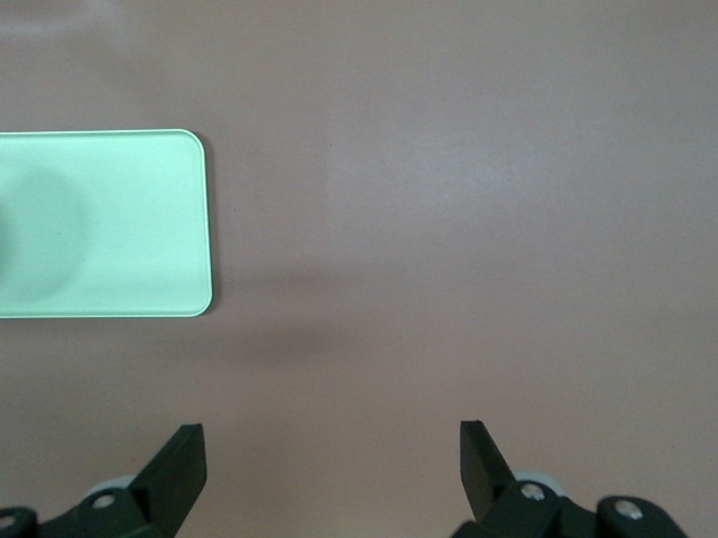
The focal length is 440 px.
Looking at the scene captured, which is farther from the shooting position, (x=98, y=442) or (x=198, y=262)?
(x=98, y=442)

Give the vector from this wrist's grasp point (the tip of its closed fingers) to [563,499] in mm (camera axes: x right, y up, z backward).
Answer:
(59, 5, 61)

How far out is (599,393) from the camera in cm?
64.2

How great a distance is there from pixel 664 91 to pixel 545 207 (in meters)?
0.218

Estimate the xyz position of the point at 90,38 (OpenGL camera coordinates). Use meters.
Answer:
(-0.374, 0.320, -0.592)

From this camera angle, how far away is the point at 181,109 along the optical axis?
602mm

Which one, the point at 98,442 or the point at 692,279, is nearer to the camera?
the point at 692,279

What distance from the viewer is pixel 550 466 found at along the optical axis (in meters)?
0.660

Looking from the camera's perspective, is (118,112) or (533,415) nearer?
(118,112)

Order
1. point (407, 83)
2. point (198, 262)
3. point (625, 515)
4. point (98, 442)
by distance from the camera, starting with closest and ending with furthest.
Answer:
point (625, 515), point (407, 83), point (198, 262), point (98, 442)

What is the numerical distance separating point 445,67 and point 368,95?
0.111m

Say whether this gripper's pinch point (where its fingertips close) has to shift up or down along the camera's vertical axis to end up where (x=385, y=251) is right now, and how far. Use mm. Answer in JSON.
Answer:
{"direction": "up", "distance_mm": 87}

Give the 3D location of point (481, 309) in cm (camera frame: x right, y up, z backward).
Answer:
(17.4, -5.7, -63.0)

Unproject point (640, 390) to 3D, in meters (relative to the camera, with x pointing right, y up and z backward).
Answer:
(0.414, -0.178, -0.640)

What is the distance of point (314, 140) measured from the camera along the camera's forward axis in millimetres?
603

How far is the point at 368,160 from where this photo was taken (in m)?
0.605

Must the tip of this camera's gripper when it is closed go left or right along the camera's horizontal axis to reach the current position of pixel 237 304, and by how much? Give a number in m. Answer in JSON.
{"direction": "left", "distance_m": 0.172}

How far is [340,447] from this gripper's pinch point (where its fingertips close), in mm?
546

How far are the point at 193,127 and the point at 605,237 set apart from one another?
60.0cm

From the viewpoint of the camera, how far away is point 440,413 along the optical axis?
0.653m

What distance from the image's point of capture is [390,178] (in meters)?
0.608

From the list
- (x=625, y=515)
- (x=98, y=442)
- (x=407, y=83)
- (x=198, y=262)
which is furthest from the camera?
(x=98, y=442)

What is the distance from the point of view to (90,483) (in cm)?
68.7

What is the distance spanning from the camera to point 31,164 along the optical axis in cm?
61.3

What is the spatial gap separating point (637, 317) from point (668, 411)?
155 millimetres

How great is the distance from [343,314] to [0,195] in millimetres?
523

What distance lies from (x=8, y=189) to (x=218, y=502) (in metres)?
0.564
